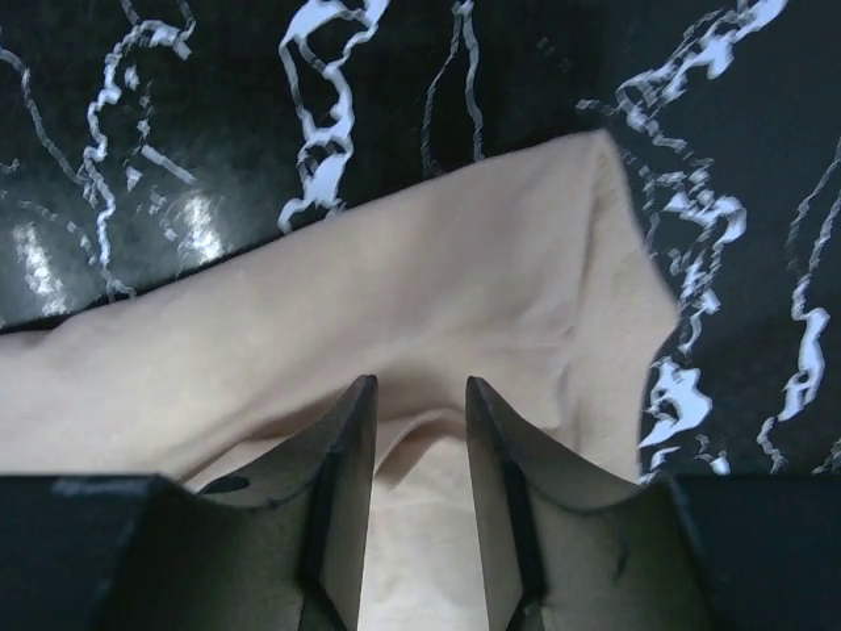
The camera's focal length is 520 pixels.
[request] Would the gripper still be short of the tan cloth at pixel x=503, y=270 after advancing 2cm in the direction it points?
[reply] Yes.
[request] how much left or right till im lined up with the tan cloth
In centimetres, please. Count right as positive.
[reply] +3.0
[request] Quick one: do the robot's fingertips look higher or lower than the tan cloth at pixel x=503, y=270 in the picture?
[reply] Lower.
